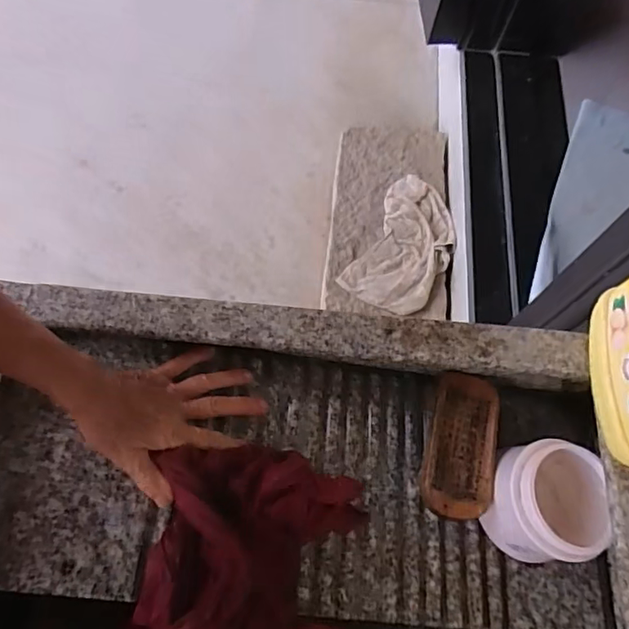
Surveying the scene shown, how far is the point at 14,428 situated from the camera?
1.451ft

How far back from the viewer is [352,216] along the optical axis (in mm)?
1293

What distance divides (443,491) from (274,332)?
20.2 cm

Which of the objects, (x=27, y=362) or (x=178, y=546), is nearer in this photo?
(x=27, y=362)

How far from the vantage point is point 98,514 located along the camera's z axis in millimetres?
432

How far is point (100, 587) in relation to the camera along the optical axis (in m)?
0.416

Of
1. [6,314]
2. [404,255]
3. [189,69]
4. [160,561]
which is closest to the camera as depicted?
[6,314]

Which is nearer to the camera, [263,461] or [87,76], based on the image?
[263,461]

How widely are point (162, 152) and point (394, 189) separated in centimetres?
66.3

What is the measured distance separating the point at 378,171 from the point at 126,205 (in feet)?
2.211

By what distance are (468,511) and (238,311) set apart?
0.264 m

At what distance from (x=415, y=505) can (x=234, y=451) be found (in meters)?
0.176

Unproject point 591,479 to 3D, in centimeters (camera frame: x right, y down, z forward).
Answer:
(24.5, 14.6, 49.3)

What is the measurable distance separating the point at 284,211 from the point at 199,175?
271mm

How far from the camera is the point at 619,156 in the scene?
1.179 meters

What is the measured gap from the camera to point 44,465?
0.437 metres

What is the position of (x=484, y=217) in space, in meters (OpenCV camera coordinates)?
(0.364, -0.208, 1.175)

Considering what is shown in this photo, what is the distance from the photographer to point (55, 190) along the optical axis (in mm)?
1430

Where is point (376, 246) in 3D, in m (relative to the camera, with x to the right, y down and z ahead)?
(0.143, -0.157, 1.250)

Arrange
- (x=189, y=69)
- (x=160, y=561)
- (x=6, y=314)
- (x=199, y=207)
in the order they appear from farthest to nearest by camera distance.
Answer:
(x=189, y=69)
(x=199, y=207)
(x=160, y=561)
(x=6, y=314)

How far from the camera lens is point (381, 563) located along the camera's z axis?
47.3 centimetres

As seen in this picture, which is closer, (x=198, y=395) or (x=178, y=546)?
(x=178, y=546)

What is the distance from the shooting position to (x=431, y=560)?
0.484 m
